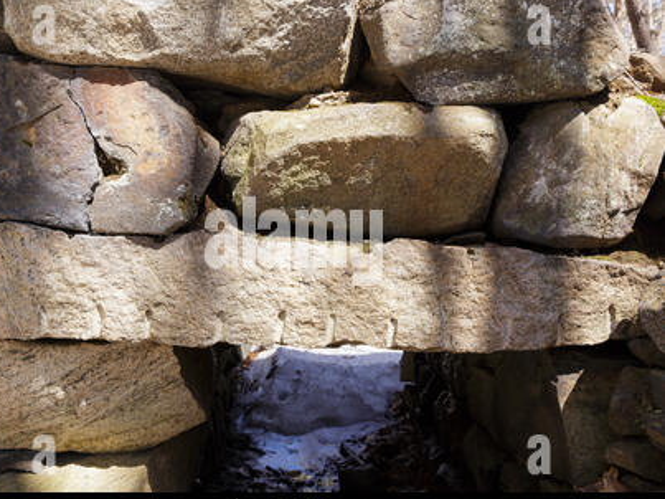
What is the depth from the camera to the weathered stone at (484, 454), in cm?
224.2
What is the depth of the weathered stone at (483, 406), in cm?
237.1
